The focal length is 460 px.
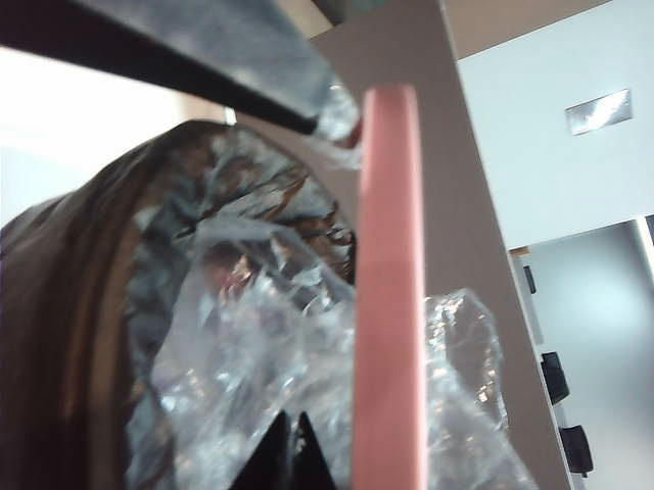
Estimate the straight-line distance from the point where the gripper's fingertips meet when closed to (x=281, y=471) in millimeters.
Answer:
16

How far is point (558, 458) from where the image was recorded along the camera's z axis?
1.715ft

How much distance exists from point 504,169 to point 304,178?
6.290 feet

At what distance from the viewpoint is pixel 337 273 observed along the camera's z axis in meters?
0.292

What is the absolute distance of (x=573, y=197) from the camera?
204.7 cm

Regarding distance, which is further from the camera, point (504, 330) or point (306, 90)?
point (504, 330)

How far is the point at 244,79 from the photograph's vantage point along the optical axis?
0.090 meters

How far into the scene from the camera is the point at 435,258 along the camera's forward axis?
58.2 cm

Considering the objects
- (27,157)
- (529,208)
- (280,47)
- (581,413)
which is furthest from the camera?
(581,413)

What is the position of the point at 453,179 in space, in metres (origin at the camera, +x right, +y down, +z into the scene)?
(0.149, -0.080, 0.576)

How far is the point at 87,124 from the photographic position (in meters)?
0.469

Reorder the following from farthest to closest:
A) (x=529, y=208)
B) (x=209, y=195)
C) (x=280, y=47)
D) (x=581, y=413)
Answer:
(x=581, y=413), (x=529, y=208), (x=209, y=195), (x=280, y=47)

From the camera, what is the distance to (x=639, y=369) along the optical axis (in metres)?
4.740

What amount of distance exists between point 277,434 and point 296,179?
0.576 ft

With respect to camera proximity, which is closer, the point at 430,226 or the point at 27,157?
the point at 27,157

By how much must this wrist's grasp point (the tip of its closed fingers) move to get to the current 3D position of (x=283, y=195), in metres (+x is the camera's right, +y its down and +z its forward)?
(-0.017, -0.063, 0.152)

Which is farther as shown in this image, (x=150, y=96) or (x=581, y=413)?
(x=581, y=413)

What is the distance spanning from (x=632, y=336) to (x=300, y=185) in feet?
18.339

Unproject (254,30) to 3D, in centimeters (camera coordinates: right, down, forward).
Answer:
(-1.6, -4.3, 9.4)

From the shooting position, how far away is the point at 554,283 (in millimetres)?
5200

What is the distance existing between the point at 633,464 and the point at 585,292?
175.2cm

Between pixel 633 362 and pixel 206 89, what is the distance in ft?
18.838

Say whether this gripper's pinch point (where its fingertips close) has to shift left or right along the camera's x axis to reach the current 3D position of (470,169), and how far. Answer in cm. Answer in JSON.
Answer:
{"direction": "right", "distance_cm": 17.7}

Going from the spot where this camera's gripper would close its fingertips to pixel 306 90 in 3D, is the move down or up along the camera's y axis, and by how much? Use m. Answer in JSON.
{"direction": "up", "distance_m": 0.070}

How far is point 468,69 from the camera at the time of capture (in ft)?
5.765

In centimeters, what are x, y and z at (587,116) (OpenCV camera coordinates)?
(99.4, -49.6, 182.7)
